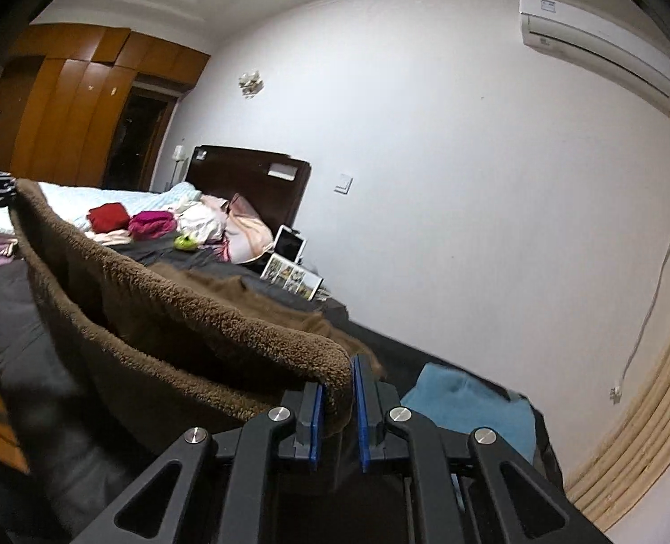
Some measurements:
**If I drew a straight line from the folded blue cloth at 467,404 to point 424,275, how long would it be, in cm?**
~77.0 cm

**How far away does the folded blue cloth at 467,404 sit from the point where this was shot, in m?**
~0.395 m

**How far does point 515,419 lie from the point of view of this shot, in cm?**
~36.8 cm

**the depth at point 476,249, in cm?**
~99.4 cm

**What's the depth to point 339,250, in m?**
~1.374 m

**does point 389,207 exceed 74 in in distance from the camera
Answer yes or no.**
no

